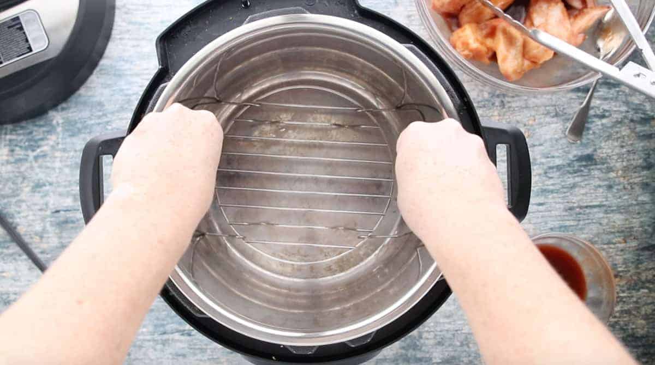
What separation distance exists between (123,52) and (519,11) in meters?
0.50

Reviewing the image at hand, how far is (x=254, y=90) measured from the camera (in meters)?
0.57

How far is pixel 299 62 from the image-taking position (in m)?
0.55

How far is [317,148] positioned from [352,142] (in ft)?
0.14

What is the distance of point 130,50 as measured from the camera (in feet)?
2.04

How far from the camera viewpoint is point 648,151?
625 mm

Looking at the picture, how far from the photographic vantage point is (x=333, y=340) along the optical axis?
0.42m

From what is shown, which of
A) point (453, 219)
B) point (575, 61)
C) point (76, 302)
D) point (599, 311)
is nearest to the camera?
point (76, 302)

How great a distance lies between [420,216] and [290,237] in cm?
25

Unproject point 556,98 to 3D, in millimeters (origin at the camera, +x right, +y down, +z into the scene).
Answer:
(299, -109, 615)

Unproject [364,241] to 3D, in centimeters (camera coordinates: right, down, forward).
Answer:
(5, 7, 58)

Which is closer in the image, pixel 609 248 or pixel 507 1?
pixel 507 1

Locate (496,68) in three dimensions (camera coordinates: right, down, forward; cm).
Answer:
(20, -14, 56)

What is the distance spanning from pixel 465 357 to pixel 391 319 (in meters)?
0.25

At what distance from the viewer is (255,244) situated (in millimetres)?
579

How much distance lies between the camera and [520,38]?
513 millimetres

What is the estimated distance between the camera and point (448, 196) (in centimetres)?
35

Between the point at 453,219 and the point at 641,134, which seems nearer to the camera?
the point at 453,219

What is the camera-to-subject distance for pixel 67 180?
622mm

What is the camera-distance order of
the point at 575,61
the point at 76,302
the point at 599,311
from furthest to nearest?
the point at 599,311
the point at 575,61
the point at 76,302

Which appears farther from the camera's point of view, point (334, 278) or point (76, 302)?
point (334, 278)

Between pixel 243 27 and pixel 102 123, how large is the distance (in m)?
0.29

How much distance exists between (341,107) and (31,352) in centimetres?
42
